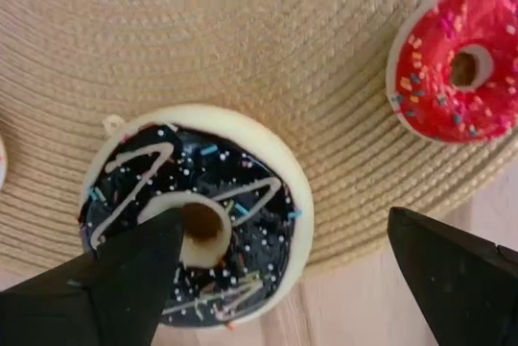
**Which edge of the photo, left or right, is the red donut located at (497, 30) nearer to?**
Right.

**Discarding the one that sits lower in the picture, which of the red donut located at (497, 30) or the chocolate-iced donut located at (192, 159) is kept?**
The red donut.

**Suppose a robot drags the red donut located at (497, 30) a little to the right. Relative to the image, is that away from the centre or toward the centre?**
Away from the centre.

